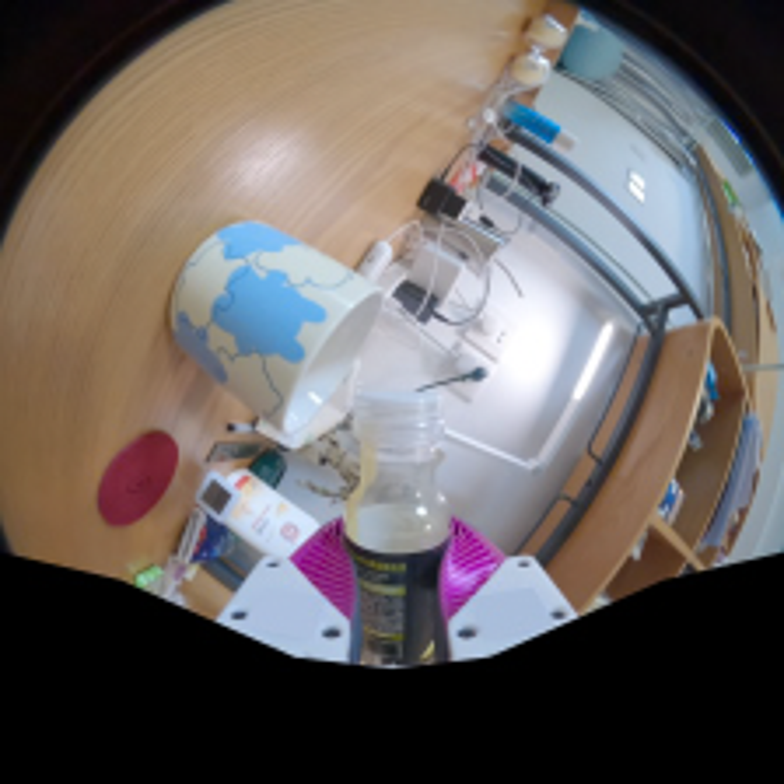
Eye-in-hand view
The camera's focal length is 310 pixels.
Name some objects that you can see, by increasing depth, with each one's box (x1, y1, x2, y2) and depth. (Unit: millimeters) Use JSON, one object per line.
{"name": "white blue mug", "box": [172, 220, 382, 434], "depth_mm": 101}
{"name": "white carton", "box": [224, 469, 318, 556], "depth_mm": 311}
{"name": "black power adapter", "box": [416, 178, 466, 220], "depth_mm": 338}
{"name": "white cable", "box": [444, 228, 494, 326], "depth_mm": 418}
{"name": "black power adapter", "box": [392, 280, 438, 322], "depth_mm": 445}

